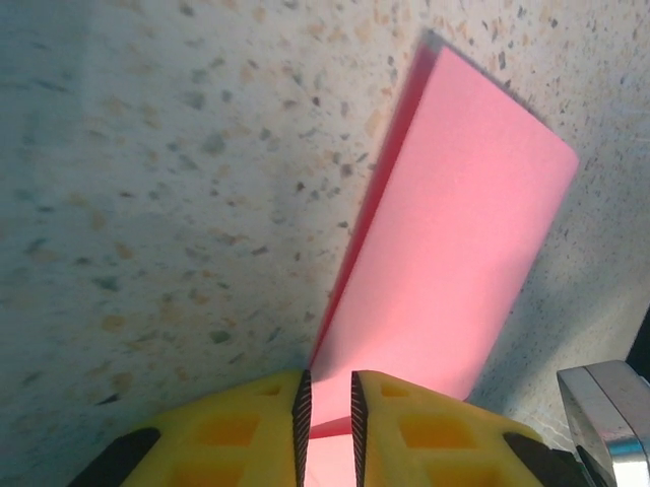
point x=262, y=319 distance from lens: 7.9 cm
point x=251, y=179 distance from lens: 6.7 cm
point x=334, y=470 distance from lens: 11.8 cm
point x=565, y=342 distance from lens: 25.3 cm
point x=90, y=130 distance from lens: 5.0 cm
